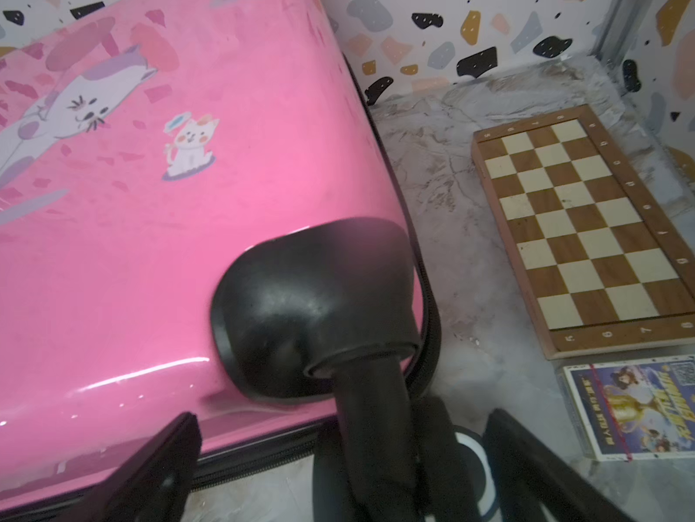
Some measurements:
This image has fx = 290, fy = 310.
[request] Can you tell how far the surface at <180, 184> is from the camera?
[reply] The surface at <180, 184> is at a depth of 14.0cm.
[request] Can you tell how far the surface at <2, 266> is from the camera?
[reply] The surface at <2, 266> is at a depth of 14.0cm.
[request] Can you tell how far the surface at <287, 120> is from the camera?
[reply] The surface at <287, 120> is at a depth of 14.5cm.
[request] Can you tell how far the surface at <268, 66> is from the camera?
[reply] The surface at <268, 66> is at a depth of 16.7cm.
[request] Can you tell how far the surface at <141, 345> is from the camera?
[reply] The surface at <141, 345> is at a depth of 11.3cm.
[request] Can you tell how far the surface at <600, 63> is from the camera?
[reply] The surface at <600, 63> is at a depth of 38.1cm.
